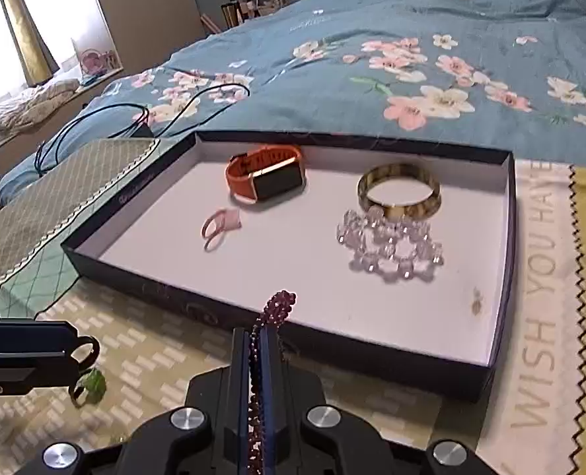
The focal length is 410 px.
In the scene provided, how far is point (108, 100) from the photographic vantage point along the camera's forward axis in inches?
39.70

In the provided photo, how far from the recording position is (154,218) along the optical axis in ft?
1.11

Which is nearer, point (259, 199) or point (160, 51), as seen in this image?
point (259, 199)

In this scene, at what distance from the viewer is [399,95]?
56.4 centimetres

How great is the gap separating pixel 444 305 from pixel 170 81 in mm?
1052

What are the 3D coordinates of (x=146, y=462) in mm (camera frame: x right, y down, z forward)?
(-26, 41, 63)

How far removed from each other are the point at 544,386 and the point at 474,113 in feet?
1.50

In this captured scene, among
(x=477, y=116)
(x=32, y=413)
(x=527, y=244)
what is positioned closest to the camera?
(x=32, y=413)

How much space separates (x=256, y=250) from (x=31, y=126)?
2146 millimetres

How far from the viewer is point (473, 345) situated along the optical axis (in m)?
0.19

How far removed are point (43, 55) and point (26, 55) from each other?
0.12 meters

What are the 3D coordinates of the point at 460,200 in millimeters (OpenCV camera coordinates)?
(124, -27, 281)

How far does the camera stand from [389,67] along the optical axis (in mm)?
642

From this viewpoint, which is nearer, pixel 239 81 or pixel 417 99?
pixel 417 99

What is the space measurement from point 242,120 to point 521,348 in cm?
52.1

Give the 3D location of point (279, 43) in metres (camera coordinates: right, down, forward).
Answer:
(-0.029, -0.552, 1.062)

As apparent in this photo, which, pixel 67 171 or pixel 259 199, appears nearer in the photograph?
pixel 259 199

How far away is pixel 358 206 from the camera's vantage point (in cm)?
29.5

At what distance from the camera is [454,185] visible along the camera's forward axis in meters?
0.30

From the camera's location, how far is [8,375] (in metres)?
0.14

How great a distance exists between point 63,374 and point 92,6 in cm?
263.9

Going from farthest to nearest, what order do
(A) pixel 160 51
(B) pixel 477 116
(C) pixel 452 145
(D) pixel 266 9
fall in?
(A) pixel 160 51 → (D) pixel 266 9 → (B) pixel 477 116 → (C) pixel 452 145

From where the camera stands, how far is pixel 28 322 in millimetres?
167
